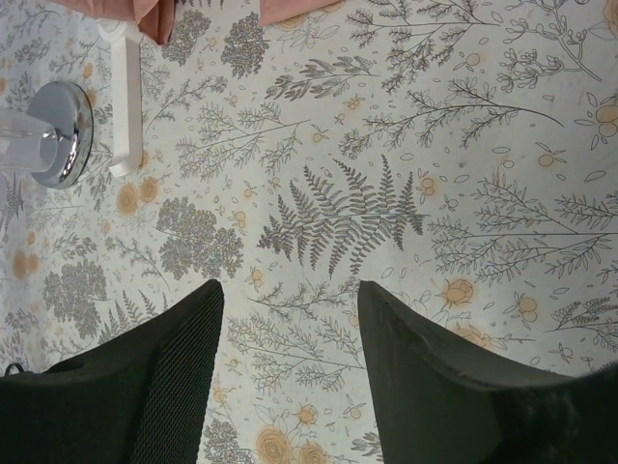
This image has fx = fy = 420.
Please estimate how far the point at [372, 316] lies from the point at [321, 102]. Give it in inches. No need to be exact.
roughly 11 inches
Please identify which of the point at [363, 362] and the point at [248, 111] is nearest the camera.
the point at [363, 362]
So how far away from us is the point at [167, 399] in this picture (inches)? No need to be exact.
About 3 inches from the camera.
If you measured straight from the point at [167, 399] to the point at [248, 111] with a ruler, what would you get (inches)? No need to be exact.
It comes to 14 inches.
